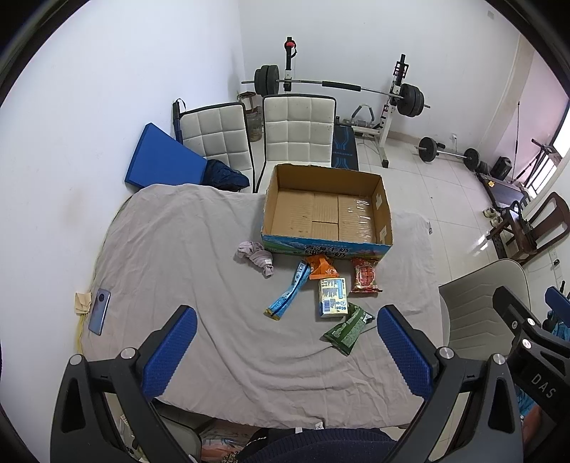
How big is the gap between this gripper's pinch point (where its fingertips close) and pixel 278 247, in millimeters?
397

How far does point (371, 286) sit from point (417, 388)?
46.6 centimetres

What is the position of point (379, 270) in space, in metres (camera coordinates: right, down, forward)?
(0.246, 0.075, 0.545)

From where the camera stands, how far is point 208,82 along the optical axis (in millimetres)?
1064

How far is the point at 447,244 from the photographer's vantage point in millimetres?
1366

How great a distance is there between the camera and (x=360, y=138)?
1.98 m

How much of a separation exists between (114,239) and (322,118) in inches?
41.40

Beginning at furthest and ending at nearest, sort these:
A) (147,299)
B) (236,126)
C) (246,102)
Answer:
(246,102) > (236,126) > (147,299)

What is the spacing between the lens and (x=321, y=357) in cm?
43.6

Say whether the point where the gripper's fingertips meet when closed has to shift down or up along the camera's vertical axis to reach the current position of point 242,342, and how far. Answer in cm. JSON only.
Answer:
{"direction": "down", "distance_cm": 19.2}

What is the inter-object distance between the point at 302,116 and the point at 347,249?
2.630 ft

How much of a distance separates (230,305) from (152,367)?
1.489 feet

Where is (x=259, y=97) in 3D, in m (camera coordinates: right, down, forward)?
(-0.240, -1.258, 1.619)

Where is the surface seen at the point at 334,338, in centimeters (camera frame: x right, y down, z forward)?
(10.4, 21.2, 44.2)

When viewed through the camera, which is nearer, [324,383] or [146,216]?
[324,383]

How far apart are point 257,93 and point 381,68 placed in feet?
3.70

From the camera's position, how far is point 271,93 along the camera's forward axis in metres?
1.44

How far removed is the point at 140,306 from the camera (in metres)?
0.48

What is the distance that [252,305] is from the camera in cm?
50.0

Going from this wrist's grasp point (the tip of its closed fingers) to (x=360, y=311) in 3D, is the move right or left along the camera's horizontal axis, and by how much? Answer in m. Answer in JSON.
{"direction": "right", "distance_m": 0.163}

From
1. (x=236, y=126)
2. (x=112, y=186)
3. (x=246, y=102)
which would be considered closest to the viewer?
(x=112, y=186)

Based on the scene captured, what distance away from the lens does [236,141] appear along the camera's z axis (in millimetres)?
1017

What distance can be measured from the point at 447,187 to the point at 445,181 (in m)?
0.10

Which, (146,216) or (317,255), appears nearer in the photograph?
(317,255)

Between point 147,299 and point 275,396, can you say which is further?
point 147,299

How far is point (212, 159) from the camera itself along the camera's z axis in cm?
107.5

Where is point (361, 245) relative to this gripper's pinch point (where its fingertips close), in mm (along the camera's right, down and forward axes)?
(169, -26, 348)
